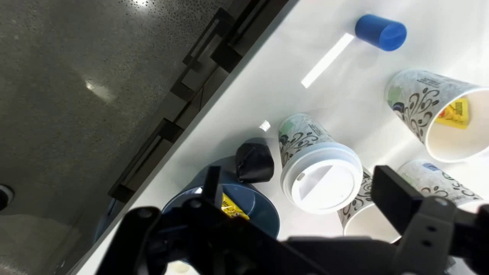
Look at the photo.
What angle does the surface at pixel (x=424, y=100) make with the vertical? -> 7°
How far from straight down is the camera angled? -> 31°
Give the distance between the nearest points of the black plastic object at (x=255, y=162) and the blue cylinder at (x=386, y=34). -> 7 inches
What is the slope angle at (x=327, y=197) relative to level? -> 2°
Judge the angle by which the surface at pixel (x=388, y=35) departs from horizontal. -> 6°
